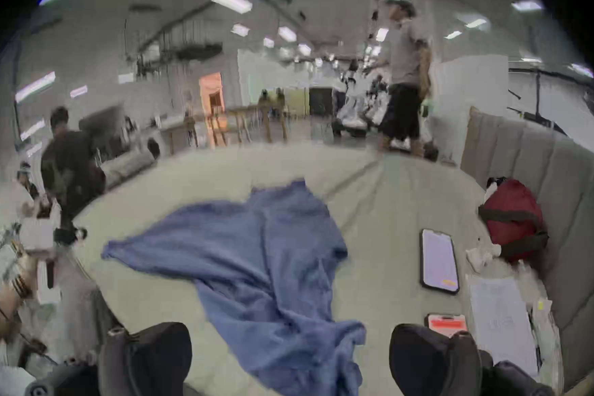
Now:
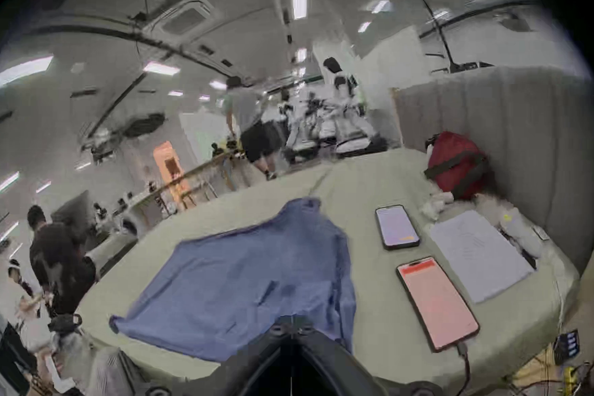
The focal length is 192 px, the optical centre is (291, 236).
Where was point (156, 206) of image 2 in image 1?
[186, 136]
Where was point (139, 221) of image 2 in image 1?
[164, 145]
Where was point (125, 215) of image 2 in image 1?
[152, 137]
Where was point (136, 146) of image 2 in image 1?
[184, 70]
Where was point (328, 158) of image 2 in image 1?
[375, 146]
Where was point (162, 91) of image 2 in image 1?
[226, 23]
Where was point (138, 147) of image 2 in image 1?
[186, 71]
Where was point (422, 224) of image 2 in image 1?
[464, 270]
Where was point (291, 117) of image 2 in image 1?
[350, 90]
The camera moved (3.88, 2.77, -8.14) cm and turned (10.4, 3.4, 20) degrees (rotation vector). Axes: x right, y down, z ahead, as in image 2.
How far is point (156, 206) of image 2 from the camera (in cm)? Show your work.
In image 1: (186, 136)
Lens distortion: too large to triangulate
Estimated depth ~ 271.0 cm
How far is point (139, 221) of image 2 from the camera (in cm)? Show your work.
In image 1: (164, 145)
Lens distortion: too large to triangulate
Estimated depth ~ 234.0 cm
